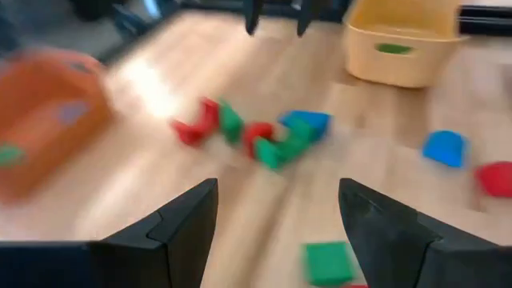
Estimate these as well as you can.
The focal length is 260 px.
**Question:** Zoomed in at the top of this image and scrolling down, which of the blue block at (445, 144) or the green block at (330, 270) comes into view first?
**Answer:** the blue block

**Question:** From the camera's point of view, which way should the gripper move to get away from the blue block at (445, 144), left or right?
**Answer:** left

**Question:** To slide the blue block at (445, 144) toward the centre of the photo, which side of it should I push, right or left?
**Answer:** right

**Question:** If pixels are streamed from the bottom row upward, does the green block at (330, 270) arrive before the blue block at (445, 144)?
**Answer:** yes

